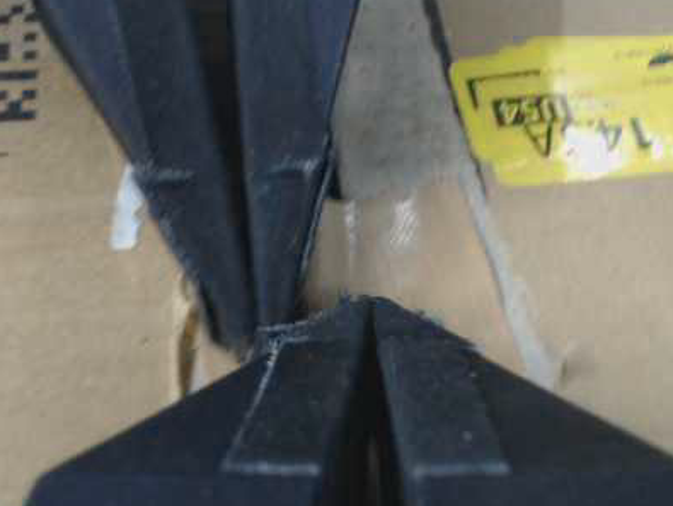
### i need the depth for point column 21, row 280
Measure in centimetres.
18.1 centimetres

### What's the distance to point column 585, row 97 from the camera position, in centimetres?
20.1 centimetres

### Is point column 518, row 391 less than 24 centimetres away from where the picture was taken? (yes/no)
yes

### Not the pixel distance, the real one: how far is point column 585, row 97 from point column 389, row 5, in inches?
1.6 inches

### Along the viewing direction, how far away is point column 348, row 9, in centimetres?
15.0 centimetres

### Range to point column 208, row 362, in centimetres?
17.1 centimetres

